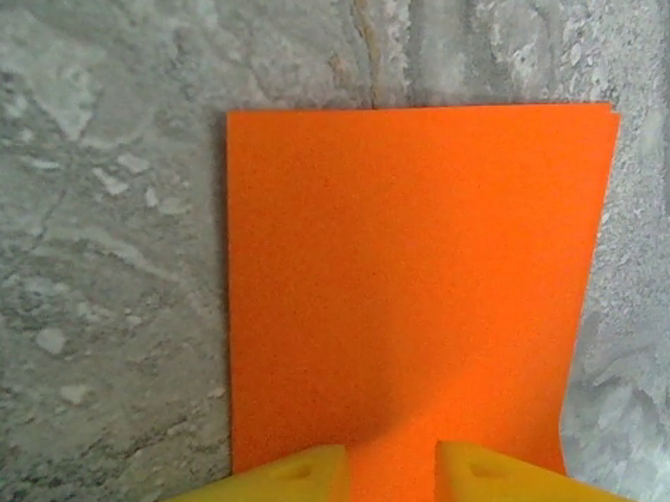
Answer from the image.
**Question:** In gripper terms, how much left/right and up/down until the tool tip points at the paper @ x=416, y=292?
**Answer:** 0.005 m to the right / 0.027 m up.

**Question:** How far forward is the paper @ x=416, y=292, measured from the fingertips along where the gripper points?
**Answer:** 0.013 m.

